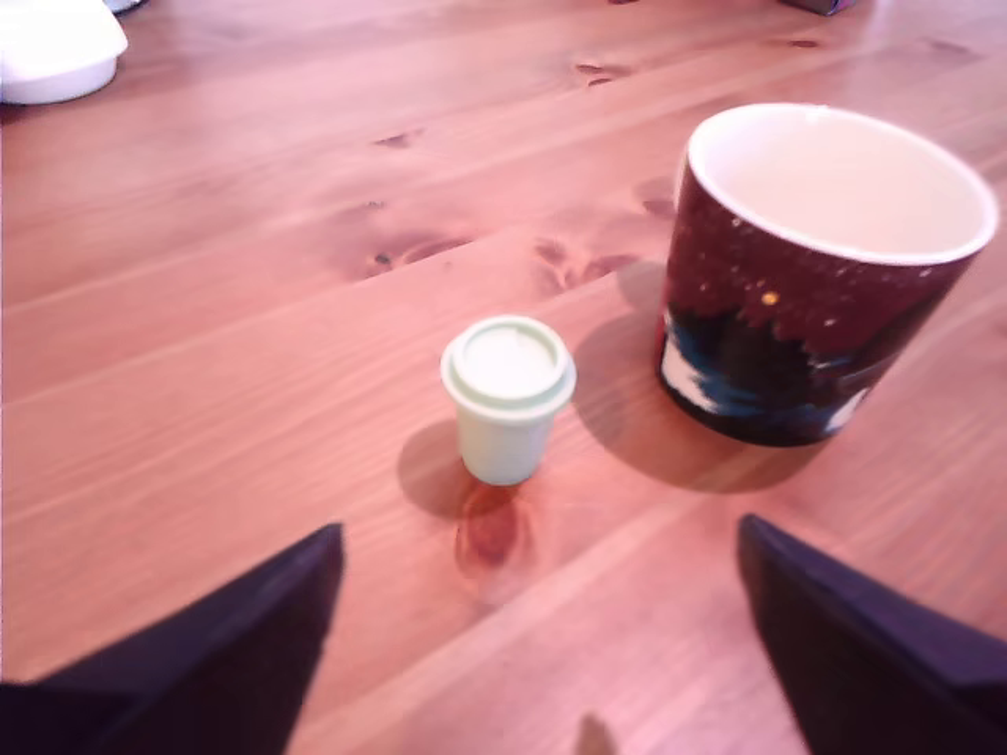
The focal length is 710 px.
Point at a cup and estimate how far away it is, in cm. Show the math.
Pixel: (829, 227)
Endpoints: (675, 398), (889, 125)
Span in pixels = sqrt((889 - 675)^2 + (398 - 125)^2) = 347 px
True span: about 10.6 cm
Depth = focal length * true span / span in pixels = 710 * 10.6 / 347 = 21.7 cm
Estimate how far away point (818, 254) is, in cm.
17.1
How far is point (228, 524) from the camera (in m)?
0.196
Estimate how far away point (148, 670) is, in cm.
8.0
